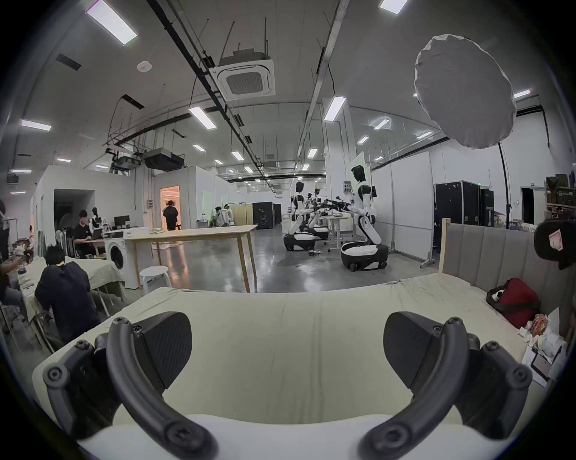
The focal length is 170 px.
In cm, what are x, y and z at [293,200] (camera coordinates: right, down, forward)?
(11.0, -64.6, 366.5)

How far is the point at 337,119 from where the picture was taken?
5.300 metres

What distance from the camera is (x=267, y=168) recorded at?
849.9cm

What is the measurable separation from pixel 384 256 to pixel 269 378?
7.724ft

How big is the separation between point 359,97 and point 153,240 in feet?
24.027

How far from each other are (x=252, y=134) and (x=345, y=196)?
565.5cm

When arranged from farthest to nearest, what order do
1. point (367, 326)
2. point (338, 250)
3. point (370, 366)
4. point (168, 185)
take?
point (168, 185) > point (338, 250) > point (367, 326) > point (370, 366)

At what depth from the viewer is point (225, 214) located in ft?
19.610

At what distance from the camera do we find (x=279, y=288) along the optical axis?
2.018 metres

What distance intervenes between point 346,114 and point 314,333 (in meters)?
6.974

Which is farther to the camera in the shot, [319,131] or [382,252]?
[319,131]

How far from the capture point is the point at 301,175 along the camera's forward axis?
8110 mm

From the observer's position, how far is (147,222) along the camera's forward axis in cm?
561.9

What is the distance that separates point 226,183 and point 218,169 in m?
0.901

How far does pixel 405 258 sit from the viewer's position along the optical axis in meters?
2.549

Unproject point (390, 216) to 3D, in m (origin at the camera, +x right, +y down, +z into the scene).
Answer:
(2.075, -0.291, 3.048)

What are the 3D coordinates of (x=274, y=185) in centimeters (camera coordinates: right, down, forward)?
(-68.6, -221.5, 824.1)

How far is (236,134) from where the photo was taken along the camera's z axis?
4.979 meters

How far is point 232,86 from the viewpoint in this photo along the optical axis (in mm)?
2232

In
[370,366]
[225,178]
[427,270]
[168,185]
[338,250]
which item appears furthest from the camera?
[225,178]

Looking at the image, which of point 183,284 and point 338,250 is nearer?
point 183,284

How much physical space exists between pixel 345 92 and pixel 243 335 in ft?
22.990

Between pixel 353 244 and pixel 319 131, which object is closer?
pixel 353 244
